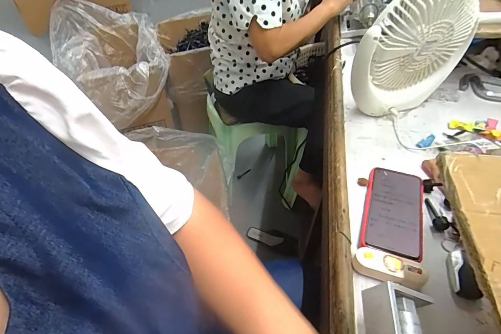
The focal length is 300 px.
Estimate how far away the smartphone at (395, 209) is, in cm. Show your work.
Edges: (392, 170), (392, 254)
Actual size across the view ≈ 12.4 cm
Size in the image = 254 - 170 = 84 px
Depth = focal length * actual size / size in the image = 300 * 12.4 / 84 = 44.3 cm
